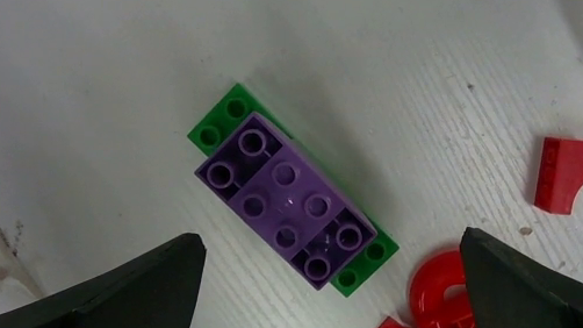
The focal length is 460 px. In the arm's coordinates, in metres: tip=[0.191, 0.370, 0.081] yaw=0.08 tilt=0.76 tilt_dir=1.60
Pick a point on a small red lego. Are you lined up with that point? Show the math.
Small red lego: pixel (570, 161)
Spot straight below the gripper: (330, 228)
Gap right in the picture ~ 0.100 m
Gap up in the picture ~ 0.021 m
Picture right, in the arm's axes = (cos(yaw), sin(yaw)) = (cos(0.08), sin(0.08)) = (0.997, 0.080)
Picture up, in the arm's axes = (-sin(yaw), cos(yaw)) = (-0.080, 0.997)
Move = gap right * picture right + gap up * picture up = 0.100 * (0.997, 0.080) + 0.021 * (-0.080, 0.997) = (0.098, 0.029) m
Target = tip + move = (0.191, 0.370) + (0.098, 0.029) = (0.289, 0.399) m
Length of the move = sqrt(0.098**2 + 0.029**2) = 0.102 m
Lined up (within 0.02 m)? 0.102 >= 0.02, so no
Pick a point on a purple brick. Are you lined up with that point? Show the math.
Purple brick: pixel (260, 175)
Spot straight below the gripper: (330, 228)
Gap right in the picture ~ -0.024 m
Gap up in the picture ~ 0.020 m
Picture right, in the arm's axes = (cos(yaw), sin(yaw)) = (cos(0.08), sin(0.08)) = (0.997, 0.080)
Picture up, in the arm's axes = (-sin(yaw), cos(yaw)) = (-0.080, 0.997)
Move = gap right * picture right + gap up * picture up = -0.024 * (0.997, 0.080) + 0.020 * (-0.080, 0.997) = (-0.026, 0.018) m
Target = tip + move = (0.191, 0.370) + (-0.026, 0.018) = (0.165, 0.388) m
Length of the move = sqrt((-0.026)**2 + 0.018**2) = 0.032 m
Lined up (within 0.02 m)? 0.032 >= 0.02, so no
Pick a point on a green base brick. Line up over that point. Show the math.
Green base brick: pixel (237, 102)
Spot straight below the gripper: (330, 228)
Gap right in the picture ~ -0.036 m
Gap up in the picture ~ 0.047 m
Picture right, in the arm's axes = (cos(yaw), sin(yaw)) = (cos(0.08), sin(0.08)) = (0.997, 0.080)
Picture up, in the arm's axes = (-sin(yaw), cos(yaw)) = (-0.080, 0.997)
Move = gap right * picture right + gap up * picture up = -0.036 * (0.997, 0.080) + 0.047 * (-0.080, 0.997) = (-0.040, 0.044) m
Target = tip + move = (0.191, 0.370) + (-0.040, 0.044) = (0.151, 0.414) m
Length of the move = sqrt((-0.040)**2 + 0.044**2) = 0.059 m
Lined up already (within 0.02 m)? 0.059 >= 0.02, so no
